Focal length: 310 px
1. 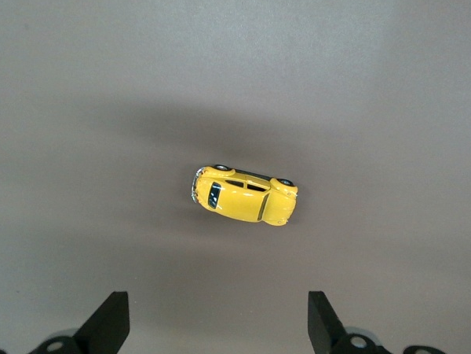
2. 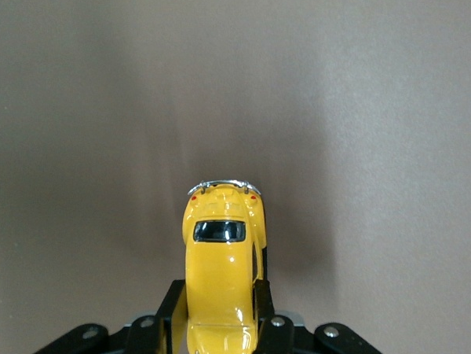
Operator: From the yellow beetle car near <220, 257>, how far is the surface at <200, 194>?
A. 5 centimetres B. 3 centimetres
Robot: B. 3 centimetres
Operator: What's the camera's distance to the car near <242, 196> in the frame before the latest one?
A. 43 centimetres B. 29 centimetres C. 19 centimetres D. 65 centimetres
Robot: B. 29 centimetres
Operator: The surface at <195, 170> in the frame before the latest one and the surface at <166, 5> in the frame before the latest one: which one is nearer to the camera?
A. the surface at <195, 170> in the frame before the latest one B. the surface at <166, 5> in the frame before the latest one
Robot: B. the surface at <166, 5> in the frame before the latest one
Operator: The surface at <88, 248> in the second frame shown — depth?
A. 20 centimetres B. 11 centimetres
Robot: A. 20 centimetres
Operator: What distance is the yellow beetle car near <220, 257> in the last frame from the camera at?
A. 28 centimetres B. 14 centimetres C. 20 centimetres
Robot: B. 14 centimetres
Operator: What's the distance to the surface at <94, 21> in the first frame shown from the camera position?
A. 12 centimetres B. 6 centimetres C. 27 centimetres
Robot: C. 27 centimetres
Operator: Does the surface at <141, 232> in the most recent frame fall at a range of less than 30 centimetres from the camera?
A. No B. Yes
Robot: B. Yes
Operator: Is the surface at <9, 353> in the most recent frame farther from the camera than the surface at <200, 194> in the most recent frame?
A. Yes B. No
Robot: A. Yes
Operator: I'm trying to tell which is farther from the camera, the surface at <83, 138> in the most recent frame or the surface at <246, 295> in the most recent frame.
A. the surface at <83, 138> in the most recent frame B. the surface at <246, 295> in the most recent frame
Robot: A. the surface at <83, 138> in the most recent frame
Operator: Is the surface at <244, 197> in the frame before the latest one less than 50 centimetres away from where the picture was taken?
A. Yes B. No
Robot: A. Yes
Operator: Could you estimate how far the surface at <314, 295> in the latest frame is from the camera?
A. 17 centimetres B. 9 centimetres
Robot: A. 17 centimetres
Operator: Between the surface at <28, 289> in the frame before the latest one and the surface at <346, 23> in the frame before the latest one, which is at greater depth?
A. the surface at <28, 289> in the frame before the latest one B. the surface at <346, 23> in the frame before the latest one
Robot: A. the surface at <28, 289> in the frame before the latest one
